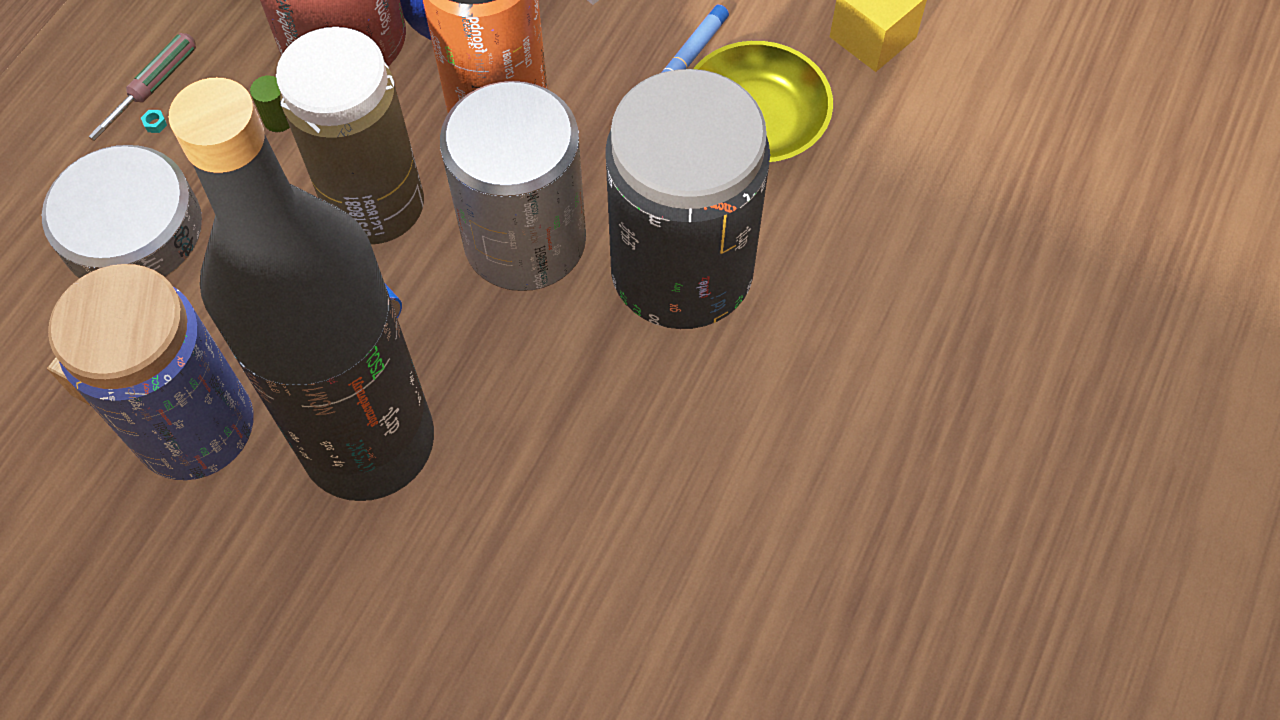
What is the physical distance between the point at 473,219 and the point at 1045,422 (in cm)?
33.9

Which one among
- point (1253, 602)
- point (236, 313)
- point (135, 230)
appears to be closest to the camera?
point (236, 313)

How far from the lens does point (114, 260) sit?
76.6 cm

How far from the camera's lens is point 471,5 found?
0.73m

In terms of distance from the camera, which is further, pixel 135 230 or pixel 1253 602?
pixel 135 230

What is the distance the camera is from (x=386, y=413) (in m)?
0.66

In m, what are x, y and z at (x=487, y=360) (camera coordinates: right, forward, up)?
(-0.088, 0.774, 0.000)

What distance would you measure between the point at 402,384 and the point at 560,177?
0.14 meters

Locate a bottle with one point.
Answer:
[302, 305]

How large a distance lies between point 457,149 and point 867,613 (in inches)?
12.86

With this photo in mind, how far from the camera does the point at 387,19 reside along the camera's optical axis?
0.83 metres

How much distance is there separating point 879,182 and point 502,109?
248 mm

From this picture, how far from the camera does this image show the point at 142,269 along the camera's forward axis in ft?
2.13

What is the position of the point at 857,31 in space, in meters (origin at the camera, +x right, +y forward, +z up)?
(0.138, 0.851, 0.209)

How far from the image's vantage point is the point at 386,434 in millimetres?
678

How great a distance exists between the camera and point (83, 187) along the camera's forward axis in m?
0.79

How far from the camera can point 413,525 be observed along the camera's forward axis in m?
0.73

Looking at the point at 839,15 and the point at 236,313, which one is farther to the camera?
the point at 839,15
